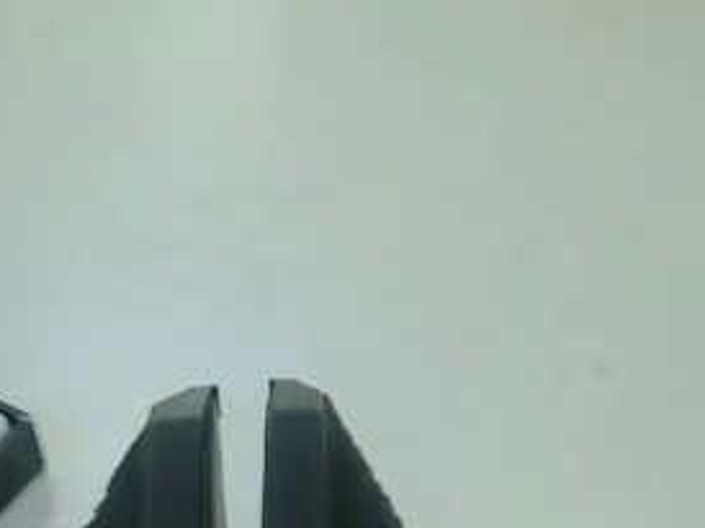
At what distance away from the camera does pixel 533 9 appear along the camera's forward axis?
50.1 centimetres

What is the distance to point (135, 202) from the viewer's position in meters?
0.31

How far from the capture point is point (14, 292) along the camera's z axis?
25.7 centimetres

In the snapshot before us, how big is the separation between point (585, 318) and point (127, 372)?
0.16 meters

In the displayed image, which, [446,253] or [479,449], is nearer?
[479,449]

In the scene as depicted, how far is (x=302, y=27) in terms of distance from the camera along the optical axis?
1.512ft

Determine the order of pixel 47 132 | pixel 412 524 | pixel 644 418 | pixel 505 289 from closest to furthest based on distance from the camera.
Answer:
1. pixel 412 524
2. pixel 644 418
3. pixel 505 289
4. pixel 47 132

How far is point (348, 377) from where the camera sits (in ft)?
0.79

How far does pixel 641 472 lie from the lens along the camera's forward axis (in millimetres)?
222

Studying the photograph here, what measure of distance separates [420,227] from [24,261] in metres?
0.15

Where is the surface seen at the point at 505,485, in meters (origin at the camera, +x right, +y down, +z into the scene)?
(0.043, 0.061, 0.211)

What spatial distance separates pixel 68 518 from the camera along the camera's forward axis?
0.18 meters

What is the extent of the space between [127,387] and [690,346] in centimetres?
18.5

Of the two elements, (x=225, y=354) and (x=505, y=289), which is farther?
(x=505, y=289)

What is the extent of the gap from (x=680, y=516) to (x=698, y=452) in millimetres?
27

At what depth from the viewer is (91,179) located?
0.32m

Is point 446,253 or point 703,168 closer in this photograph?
point 446,253

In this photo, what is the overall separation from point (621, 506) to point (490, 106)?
0.23m

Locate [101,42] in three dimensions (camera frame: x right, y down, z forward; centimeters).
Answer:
(-13.5, -11.7, 42.9)

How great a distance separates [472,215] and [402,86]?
11.3cm

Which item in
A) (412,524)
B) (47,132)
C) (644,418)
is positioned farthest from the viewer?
(47,132)

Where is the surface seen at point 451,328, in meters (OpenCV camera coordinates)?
(0.033, 0.022, 0.264)

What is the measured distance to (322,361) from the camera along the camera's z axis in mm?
245
